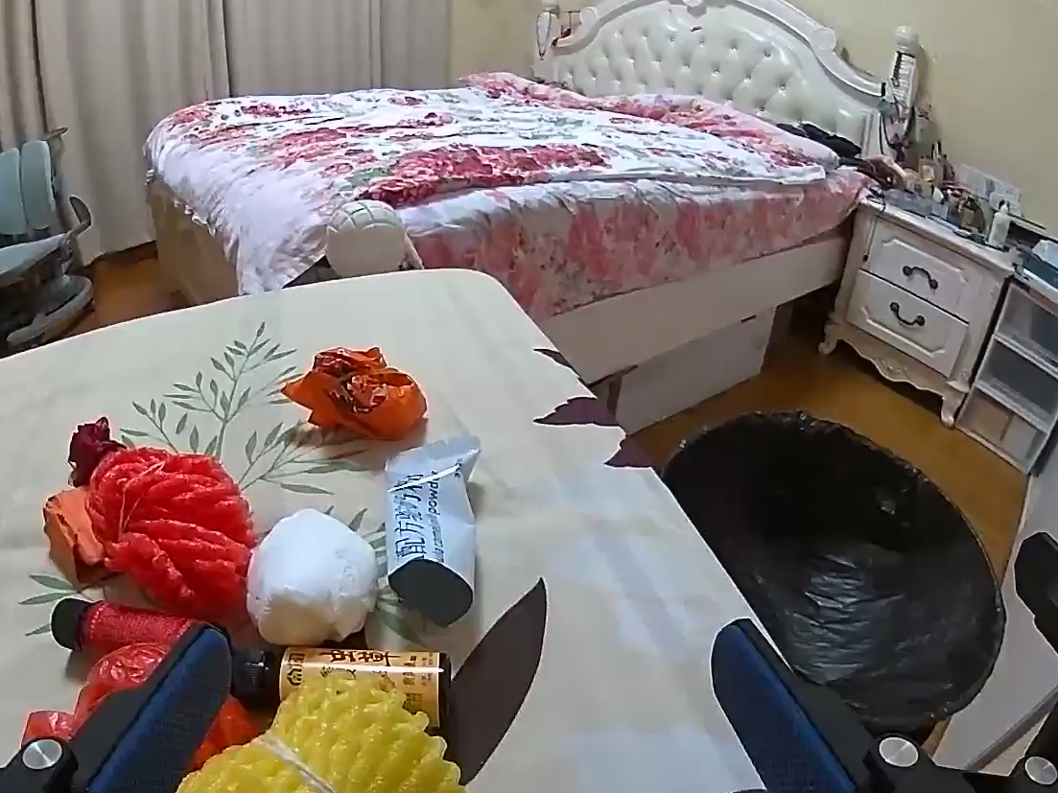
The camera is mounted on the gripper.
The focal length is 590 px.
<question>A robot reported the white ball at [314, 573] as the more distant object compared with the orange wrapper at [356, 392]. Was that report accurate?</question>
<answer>No</answer>
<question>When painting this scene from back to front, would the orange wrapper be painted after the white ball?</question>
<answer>No</answer>
